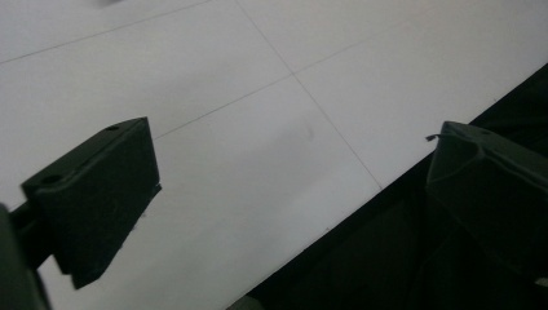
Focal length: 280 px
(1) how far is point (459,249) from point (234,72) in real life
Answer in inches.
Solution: My estimate is 7.8 in.
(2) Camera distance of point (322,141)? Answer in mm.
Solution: Roughly 199 mm.
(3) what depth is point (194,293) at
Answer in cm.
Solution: It's roughly 14.8 cm from the lens.
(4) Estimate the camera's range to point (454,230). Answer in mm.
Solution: Roughly 191 mm.
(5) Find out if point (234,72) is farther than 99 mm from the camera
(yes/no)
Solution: yes
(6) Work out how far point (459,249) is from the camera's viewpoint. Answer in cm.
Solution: It's roughly 18.7 cm from the lens.
